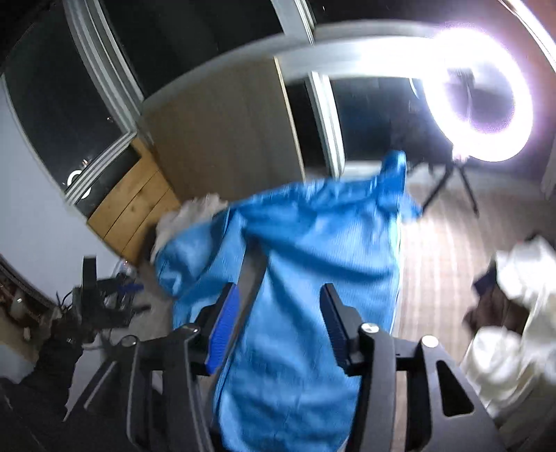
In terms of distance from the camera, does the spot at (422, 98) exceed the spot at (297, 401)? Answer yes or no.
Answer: yes
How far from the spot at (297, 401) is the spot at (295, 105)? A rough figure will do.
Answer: 69 cm
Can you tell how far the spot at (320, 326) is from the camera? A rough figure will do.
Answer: 39 cm
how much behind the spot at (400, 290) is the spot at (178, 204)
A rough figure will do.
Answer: 46 cm
